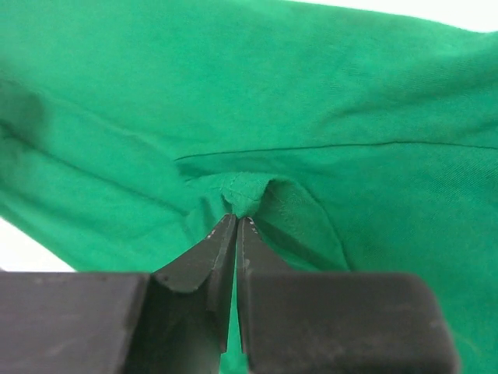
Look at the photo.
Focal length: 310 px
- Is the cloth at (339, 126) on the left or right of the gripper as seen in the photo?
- right
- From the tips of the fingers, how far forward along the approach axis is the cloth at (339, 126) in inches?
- 1.3 inches
